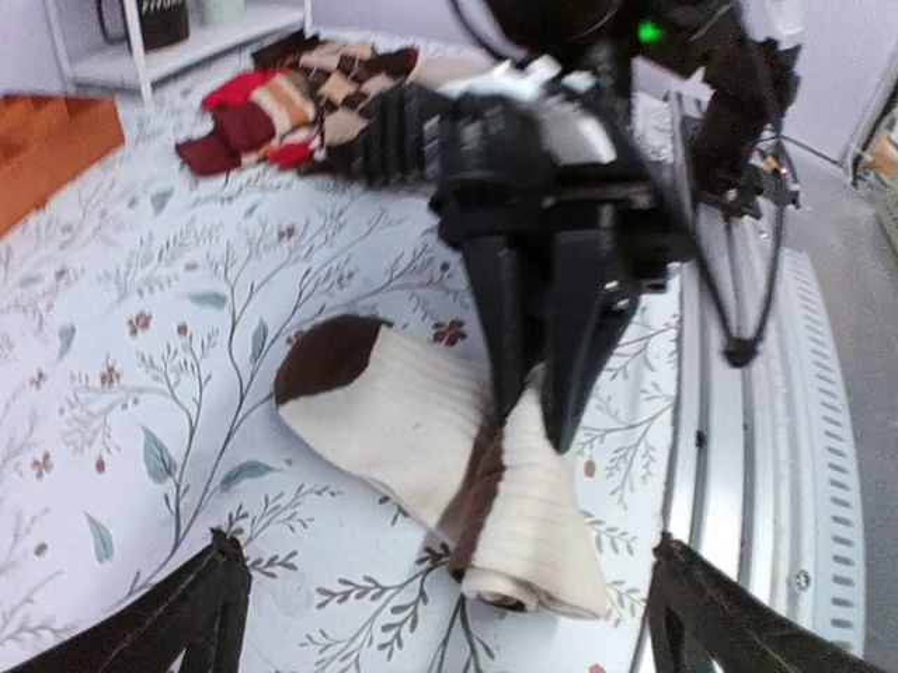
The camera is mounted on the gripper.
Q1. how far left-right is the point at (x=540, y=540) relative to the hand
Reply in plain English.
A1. Should be 29 millimeters right.

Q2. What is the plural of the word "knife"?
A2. Knives

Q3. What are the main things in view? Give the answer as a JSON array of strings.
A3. ["cream and brown sock", "black robot gripper", "pile of socks", "floral-patterned table covering", "white shelf", "dark mug", "orange-brown object"]

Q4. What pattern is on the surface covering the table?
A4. It has a pattern of thin branches, leaves and small flowers on a pale background.

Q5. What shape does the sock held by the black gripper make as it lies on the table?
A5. It is bent into a rough V or L shape, folded at the heel.

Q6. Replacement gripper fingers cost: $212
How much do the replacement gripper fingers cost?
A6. $212

